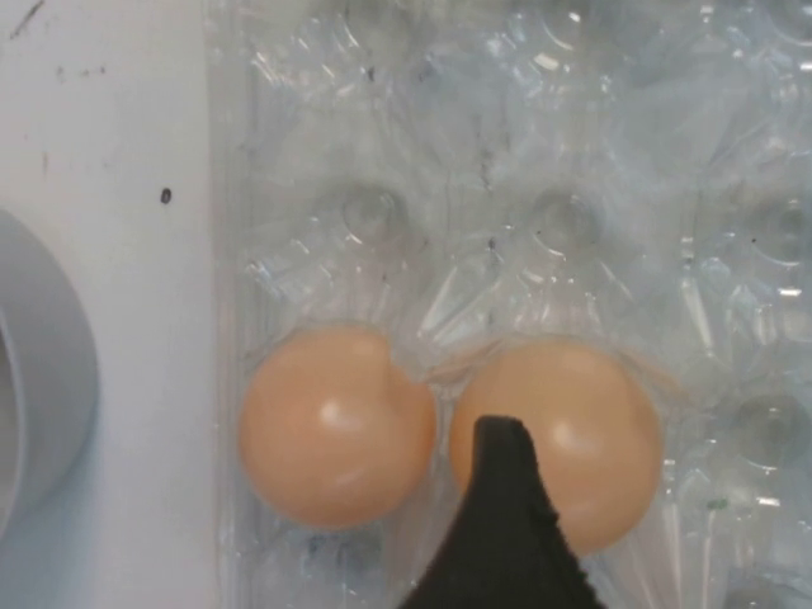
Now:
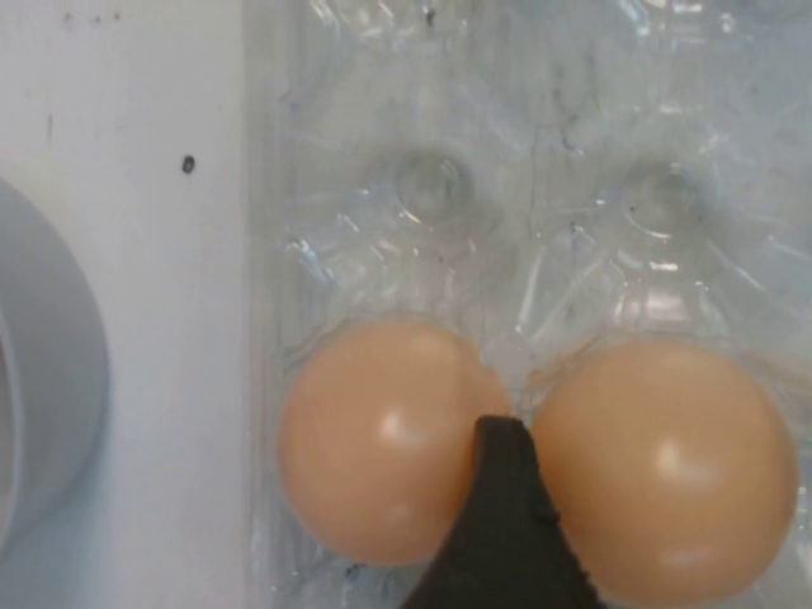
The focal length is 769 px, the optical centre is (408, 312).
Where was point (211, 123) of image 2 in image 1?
[184, 162]
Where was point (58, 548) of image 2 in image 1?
[54, 532]
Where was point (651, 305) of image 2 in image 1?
[549, 312]
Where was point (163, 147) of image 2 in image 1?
[143, 182]
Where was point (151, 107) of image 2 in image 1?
[133, 147]
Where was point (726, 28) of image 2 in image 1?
[604, 88]
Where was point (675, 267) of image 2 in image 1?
[571, 280]
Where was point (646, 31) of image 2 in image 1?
[539, 89]
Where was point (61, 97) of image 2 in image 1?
[55, 138]
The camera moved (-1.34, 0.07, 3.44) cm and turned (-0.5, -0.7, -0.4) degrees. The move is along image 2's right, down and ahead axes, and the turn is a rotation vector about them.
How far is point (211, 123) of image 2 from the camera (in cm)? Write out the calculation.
In image 1: (184, 162)
Lens distortion: small
With the camera's turn undone = (184, 162) rotated by (0.5, 0.7, 0.4) degrees = (195, 154)
Shift in y = 154 − 123 = 31 px
Pixels from centre = 154 − 312 = -158 px
Depth = (focal length × move down − pixels from centre × move ahead) ÷ shift = (769 × 0.07 − (-158) × 3.44) ÷ 31 = (53.83 − (-543.52)) ÷ 31 = 597.35 ÷ 31 = 19.3 cm
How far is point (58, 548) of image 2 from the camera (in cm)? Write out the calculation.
In image 1: (54, 532)
Lens distortion: small
With the camera's turn undone = (54, 532) rotated by (0.5, 0.7, 0.4) degrees = (65, 521)
Shift in y = 521 − 548 = -27 px
Pixels from centre = 521 − 312 = 209 px
Depth = (focal length × move down − pixels from centre × move ahead) ÷ shift = (769 × 0.07 − 209 × 3.44) ÷ (-27) = (53.83 − 718.96) ÷ (-27) = -665.13 ÷ (-27) = 24.6 cm
